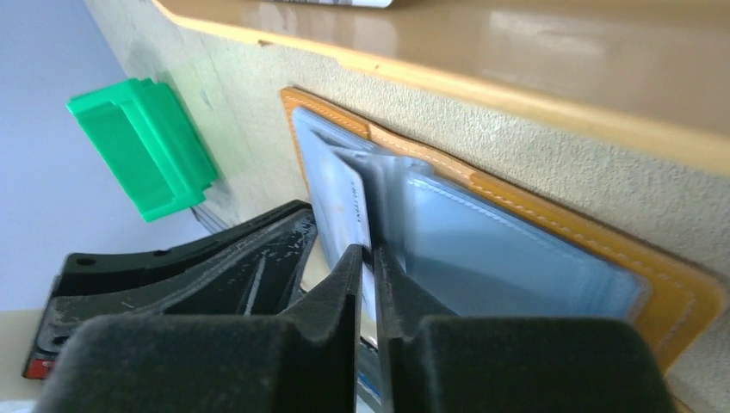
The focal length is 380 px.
**Would you say the point at 152,144 lies more than 20 inches from where the camera is?
[a] No
[b] Yes**
[a] No

**Estimate the camera's range to the point at 164,89.
[a] 13.3 inches
[b] 9.4 inches**
[a] 13.3 inches

**The point at 113,171 is further than the point at 688,280 by how much?
[a] 9.5 inches
[b] 14.6 inches**
[b] 14.6 inches

**How far from the camera would you say the point at 680,154 is?
[a] 0.6 inches
[b] 1.1 inches
[c] 1.8 inches**
[b] 1.1 inches

**Can you measure the point at 164,89 to the point at 152,144?
[a] 2.1 inches
[b] 1.2 inches
[c] 0.5 inches
[d] 0.8 inches**
[a] 2.1 inches

**Between the point at 542,212 and the point at 688,280, what's the distance?
[a] 2.1 inches
[b] 1.2 inches**
[b] 1.2 inches

**What's the range from the camera to the point at 329,152?
[a] 1.3 inches
[b] 5.7 inches
[c] 2.8 inches**
[b] 5.7 inches

